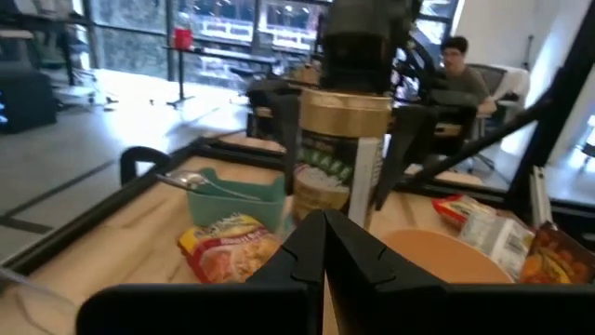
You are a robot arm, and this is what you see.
(1) Going 4 centimeters along the direction the fingers point: short of the jar at [345, 153] still?
Solution: yes
(2) lateral delta fingertips to the jar at [345, 153]
No need to be exact.
Solution: I'd say 2 centimeters right.
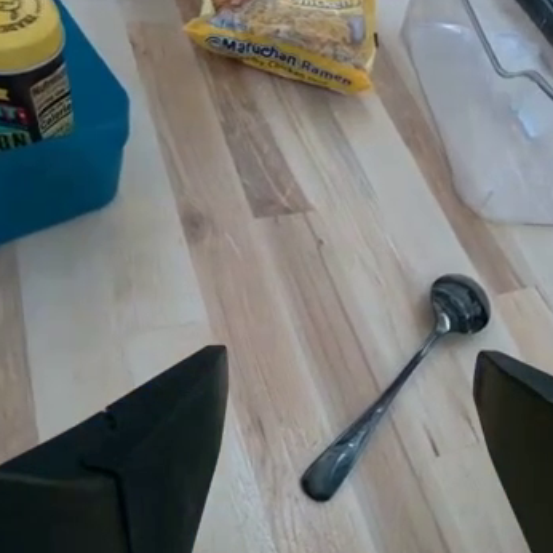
(3) Going 20 centimeters along the direction the fingers point: short of the spoon at [393, 384] still?
Solution: no
(4) lateral delta fingertips to the spoon at [393, 384]
No need to be exact.
Solution: I'd say 4 centimeters right.
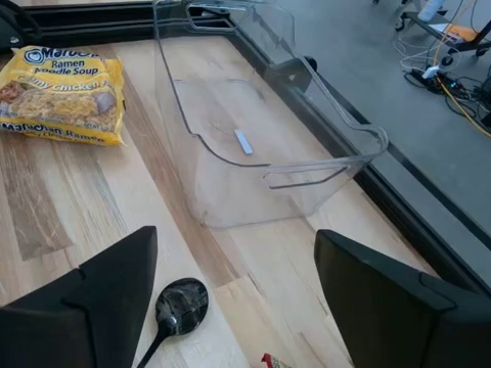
(5) Going 5 centimeters along the direction the fingers point: short of the black spoon at [176, 308] still?
Solution: yes
(6) lateral delta fingertips to the black spoon at [176, 308]
No need to be exact.
Solution: I'd say 3 centimeters left.
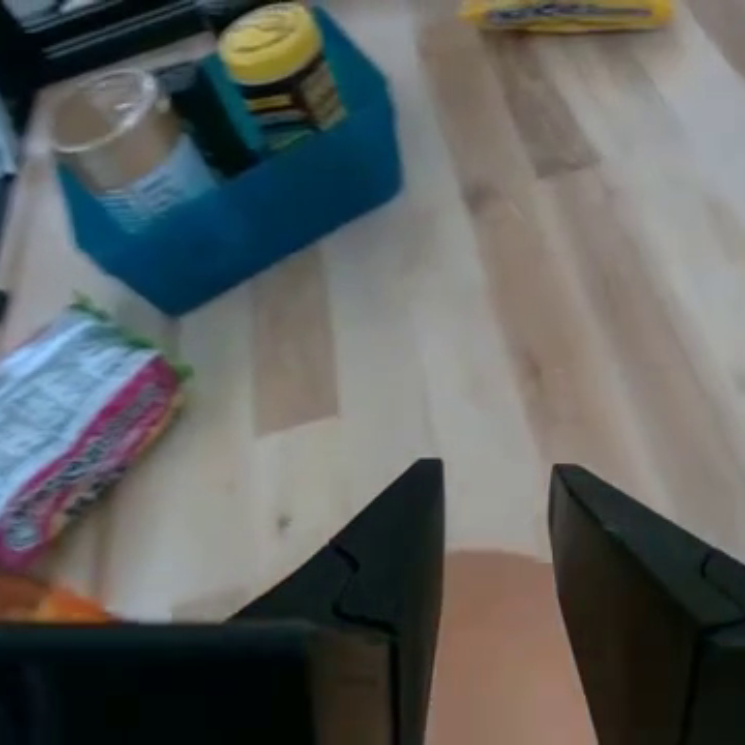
(7) Going 19 centimeters along the direction the fingers point: short of the bowl at [487, 652] still?
Solution: no
(8) lateral delta fingertips to the pink-edged packet at [36, 433]
No need to be exact.
Solution: I'd say 20 centimeters left.
